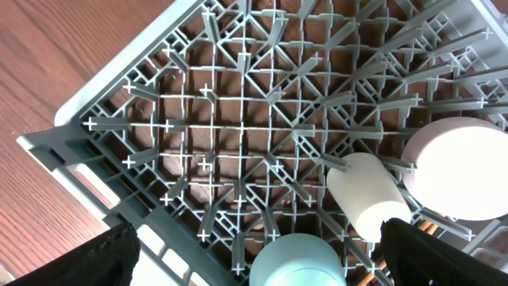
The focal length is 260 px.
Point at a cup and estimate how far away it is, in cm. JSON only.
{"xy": [367, 195], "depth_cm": 26.7}
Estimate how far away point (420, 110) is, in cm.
36.4
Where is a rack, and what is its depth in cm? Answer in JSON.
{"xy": [222, 119], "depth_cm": 34.5}
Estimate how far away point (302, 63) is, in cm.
33.9
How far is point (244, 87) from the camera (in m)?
0.34
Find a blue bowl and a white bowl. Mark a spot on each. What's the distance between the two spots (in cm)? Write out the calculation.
Blue bowl: pixel (298, 262), depth ≈ 27.9 cm
White bowl: pixel (459, 171), depth ≈ 27.0 cm
Difference across the image ≈ 19.7 cm
Depth difference = 27.9 - 27.0 = 0.9 cm
Distance = sqrt(difference across the image^2 + depth difference^2) = sqrt(19.7^2 + 0.9^2) = 19.7 cm
